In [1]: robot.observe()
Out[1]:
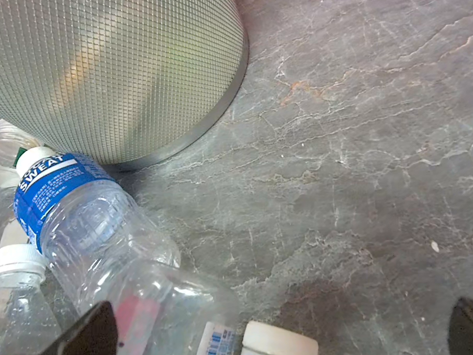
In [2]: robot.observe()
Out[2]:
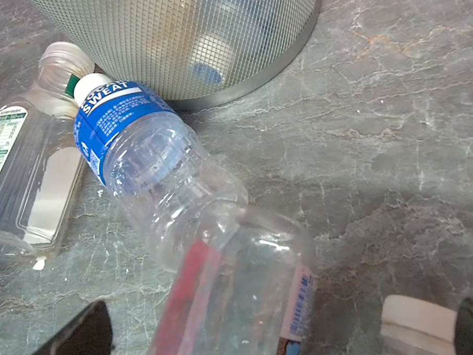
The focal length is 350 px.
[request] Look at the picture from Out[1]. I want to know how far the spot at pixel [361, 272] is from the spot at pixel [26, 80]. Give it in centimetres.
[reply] 23.4 cm
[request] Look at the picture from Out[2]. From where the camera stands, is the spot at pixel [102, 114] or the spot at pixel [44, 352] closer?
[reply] the spot at pixel [44, 352]
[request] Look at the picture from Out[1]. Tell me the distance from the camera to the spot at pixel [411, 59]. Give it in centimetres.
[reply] 27.1 cm
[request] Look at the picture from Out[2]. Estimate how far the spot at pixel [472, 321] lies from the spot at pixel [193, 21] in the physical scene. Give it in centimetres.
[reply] 20.1 cm
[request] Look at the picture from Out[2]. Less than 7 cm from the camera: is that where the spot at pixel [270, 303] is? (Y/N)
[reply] N
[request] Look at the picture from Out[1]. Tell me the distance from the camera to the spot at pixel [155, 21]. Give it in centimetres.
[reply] 22.6 cm
